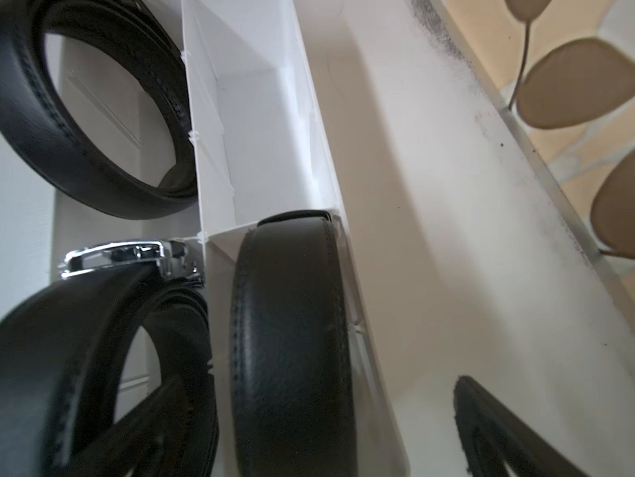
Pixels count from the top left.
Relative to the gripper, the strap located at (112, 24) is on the left.
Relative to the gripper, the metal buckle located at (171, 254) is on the left.
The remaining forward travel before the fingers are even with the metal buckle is 0.045 meters.
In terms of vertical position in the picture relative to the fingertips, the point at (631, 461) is further down.
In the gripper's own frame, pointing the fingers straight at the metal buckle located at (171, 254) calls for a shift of 0.066 meters left and 0.027 meters up.
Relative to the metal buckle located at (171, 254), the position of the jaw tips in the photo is lower.
